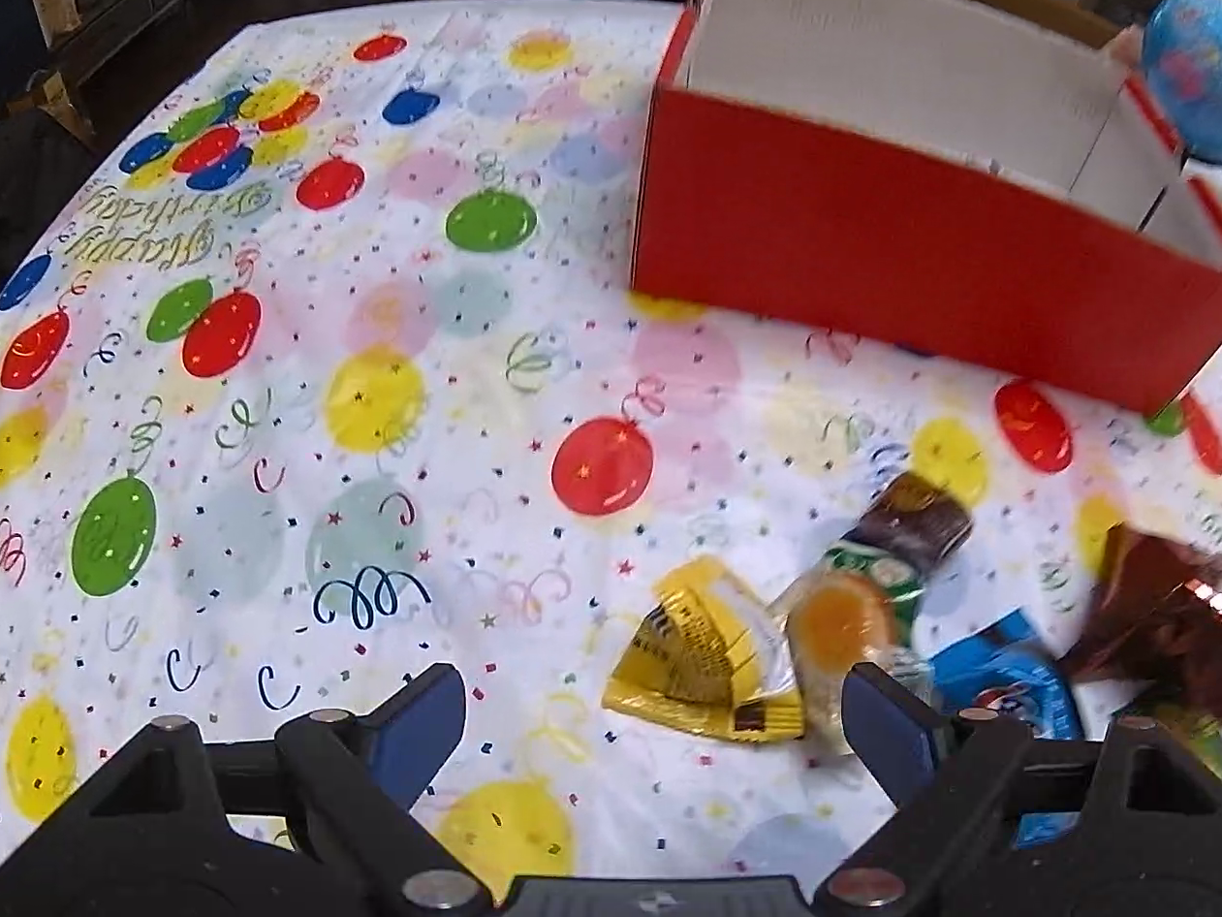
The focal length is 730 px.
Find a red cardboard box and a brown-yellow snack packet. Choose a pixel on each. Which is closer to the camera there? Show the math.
Red cardboard box: pixel (868, 155), depth ≈ 22.9 cm
Brown-yellow snack packet: pixel (707, 662), depth ≈ 20.6 cm
Comparison: 20.6 < 22.9
Closer to the camera: brown-yellow snack packet
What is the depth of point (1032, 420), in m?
0.31
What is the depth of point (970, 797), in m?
0.07
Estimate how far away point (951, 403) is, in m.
0.31
